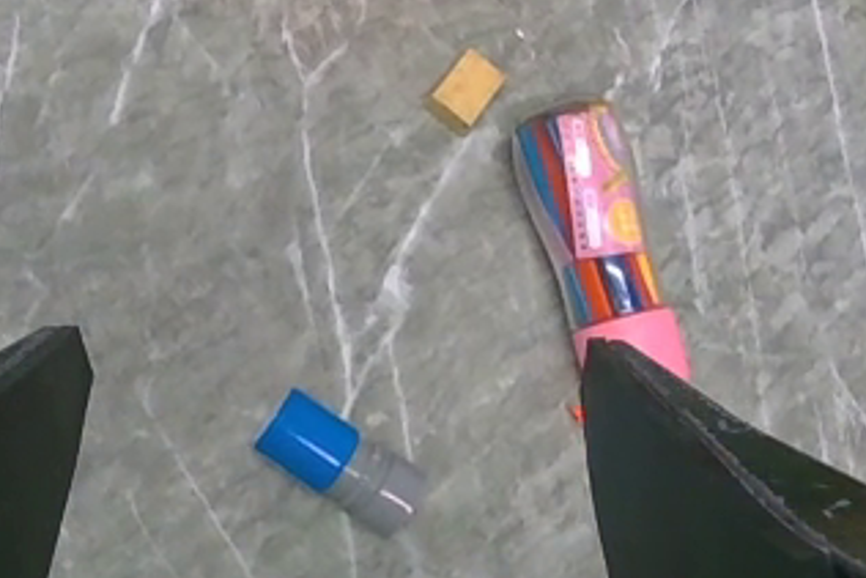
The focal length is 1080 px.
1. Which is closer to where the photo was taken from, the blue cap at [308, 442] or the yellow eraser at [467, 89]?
the blue cap
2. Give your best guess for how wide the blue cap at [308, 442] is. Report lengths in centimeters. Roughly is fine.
~3cm
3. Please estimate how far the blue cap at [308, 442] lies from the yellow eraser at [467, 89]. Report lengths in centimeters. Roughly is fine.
~17cm
